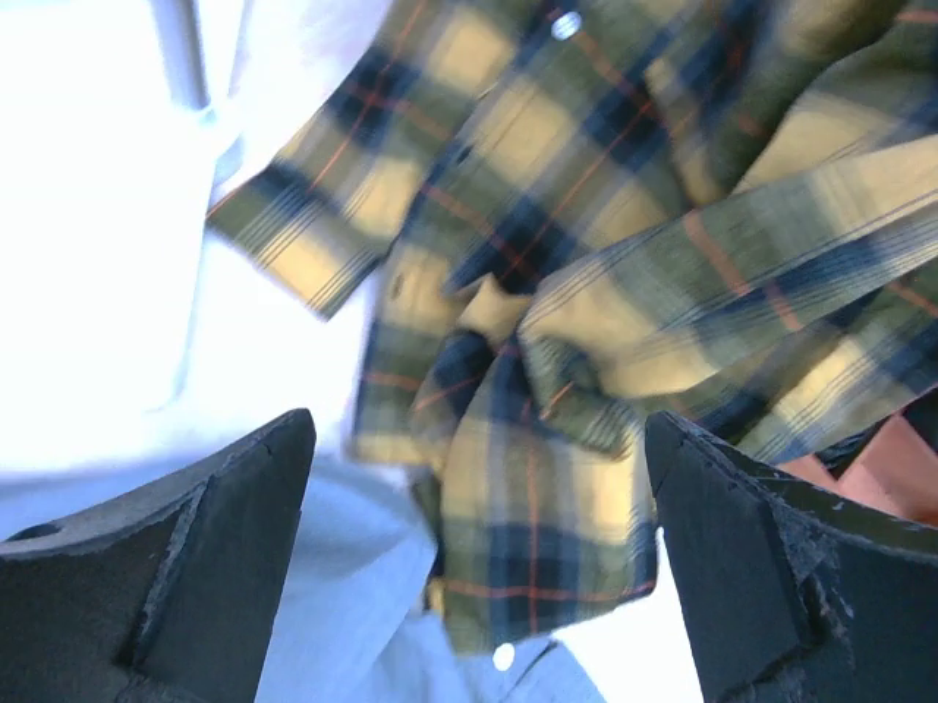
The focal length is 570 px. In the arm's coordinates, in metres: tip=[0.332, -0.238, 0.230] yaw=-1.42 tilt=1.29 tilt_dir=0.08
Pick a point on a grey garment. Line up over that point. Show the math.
Grey garment: pixel (349, 643)
Going straight down, the gripper lands at: (410, 512)
Gap right in the image: about -0.026 m
Gap up in the image: about -0.061 m
Image right, in the arm's axes = (cos(yaw), sin(yaw)) = (cos(-1.42), sin(-1.42)) = (0.150, -0.989)
Image up, in the arm's axes = (-sin(yaw), cos(yaw)) = (0.989, 0.150)
Move = gap right * image right + gap up * image up = -0.026 * (0.150, -0.989) + (-0.061) * (0.989, 0.150) = (-0.064, 0.017) m
Goal = tip + move = (0.332, -0.238) + (-0.064, 0.017) = (0.268, -0.221) m
Length of the move = sqrt((-0.064)^2 + 0.017^2) = 0.066 m
Lined up to begin with (within 0.02 m)? 0.066 >= 0.02, so no
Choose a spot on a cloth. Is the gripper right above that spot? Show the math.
Cloth: pixel (647, 205)
Going straight down, the gripper lands at: (410, 512)
Gap right in the image: about 0.139 m
Gap up in the image: about 0.194 m
Image right, in the arm's axes = (cos(yaw), sin(yaw)) = (cos(-1.42), sin(-1.42)) = (0.150, -0.989)
Image up, in the arm's axes = (-sin(yaw), cos(yaw)) = (0.989, 0.150)
Move = gap right * image right + gap up * image up = 0.139 * (0.150, -0.989) + 0.194 * (0.989, 0.150) = (0.213, -0.108) m
Goal = tip + move = (0.332, -0.238) + (0.213, -0.108) = (0.545, -0.346) m
Length of the move = sqrt(0.213^2 + (-0.108)^2) = 0.239 m
Lined up (within 0.02 m)? 0.239 >= 0.02, so no
